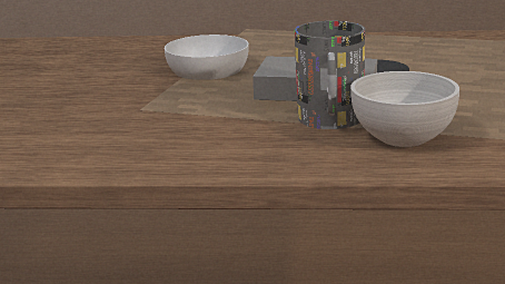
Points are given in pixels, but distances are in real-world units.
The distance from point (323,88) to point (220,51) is 359 millimeters.
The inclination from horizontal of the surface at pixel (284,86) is 90 degrees.
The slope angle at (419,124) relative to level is 74 degrees.
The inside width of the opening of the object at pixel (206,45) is 126 millimeters.
